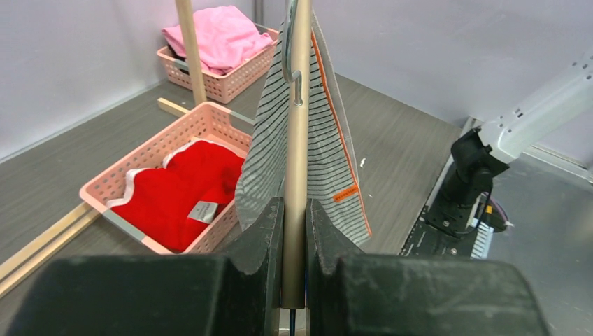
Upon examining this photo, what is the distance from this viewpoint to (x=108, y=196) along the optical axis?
50.3 centimetres

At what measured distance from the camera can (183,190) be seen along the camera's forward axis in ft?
1.582

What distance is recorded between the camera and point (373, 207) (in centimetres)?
58.9

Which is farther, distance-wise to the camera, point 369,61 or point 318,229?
point 369,61

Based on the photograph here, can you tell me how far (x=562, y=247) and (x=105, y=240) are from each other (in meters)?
0.822

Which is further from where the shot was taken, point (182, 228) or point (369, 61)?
point (369, 61)

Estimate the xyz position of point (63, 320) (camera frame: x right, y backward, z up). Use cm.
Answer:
(-2.3, -3.0, -1.5)

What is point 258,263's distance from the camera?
0.070m

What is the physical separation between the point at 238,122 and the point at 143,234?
0.939 ft

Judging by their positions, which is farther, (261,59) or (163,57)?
(261,59)

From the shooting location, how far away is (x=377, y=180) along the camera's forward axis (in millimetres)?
638

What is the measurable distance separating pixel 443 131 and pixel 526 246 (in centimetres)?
32.5

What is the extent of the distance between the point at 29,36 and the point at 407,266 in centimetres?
76.1

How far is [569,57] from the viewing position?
62.3 cm

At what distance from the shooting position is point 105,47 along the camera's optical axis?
2.186ft

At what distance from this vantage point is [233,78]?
2.388 feet

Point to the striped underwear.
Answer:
[325, 161]

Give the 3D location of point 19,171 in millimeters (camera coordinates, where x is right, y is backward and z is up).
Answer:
(-527, -569, -4)
